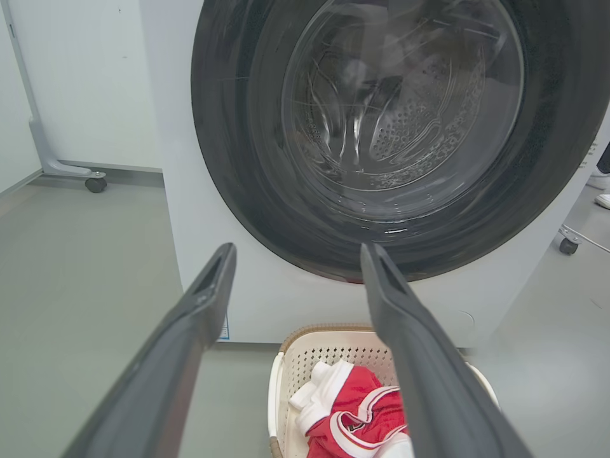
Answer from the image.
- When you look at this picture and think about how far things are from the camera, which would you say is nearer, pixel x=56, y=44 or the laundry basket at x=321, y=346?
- The laundry basket at x=321, y=346.
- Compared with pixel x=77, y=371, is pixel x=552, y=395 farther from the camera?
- Yes.
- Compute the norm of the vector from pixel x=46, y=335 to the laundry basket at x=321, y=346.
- Roughly 21.3 inches.
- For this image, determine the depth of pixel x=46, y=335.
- Roughly 22.5 inches.
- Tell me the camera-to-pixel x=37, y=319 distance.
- Roughly 23.6 inches.
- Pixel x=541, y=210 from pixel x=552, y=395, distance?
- Roughly 18.6 inches.
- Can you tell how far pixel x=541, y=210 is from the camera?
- Roughly 17.4 inches.
